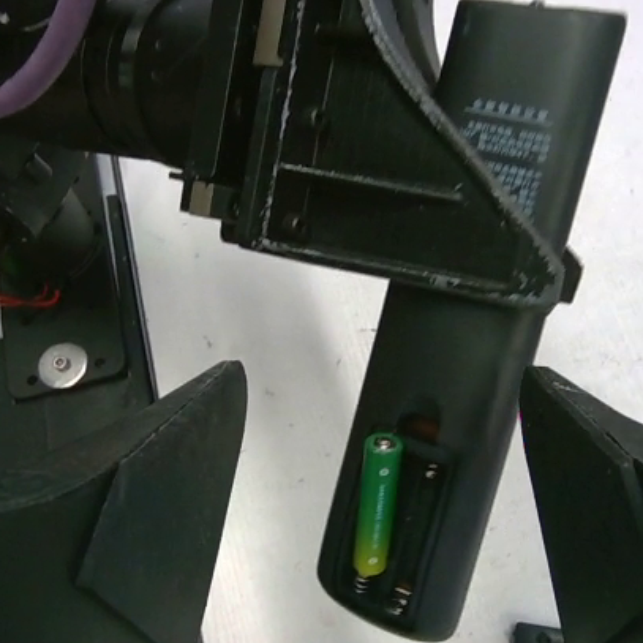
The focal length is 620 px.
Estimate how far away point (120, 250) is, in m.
0.422
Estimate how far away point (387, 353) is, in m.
0.190
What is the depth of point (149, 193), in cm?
44.5
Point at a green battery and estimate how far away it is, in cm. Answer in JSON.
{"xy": [384, 449], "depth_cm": 17.3}
